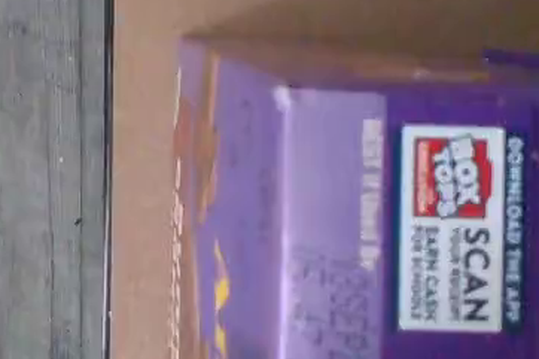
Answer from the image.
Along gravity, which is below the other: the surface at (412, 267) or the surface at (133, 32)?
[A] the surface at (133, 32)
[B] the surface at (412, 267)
A
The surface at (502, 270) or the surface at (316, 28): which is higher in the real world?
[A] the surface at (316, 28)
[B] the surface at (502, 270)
B
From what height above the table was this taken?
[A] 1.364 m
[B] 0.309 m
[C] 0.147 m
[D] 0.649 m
B
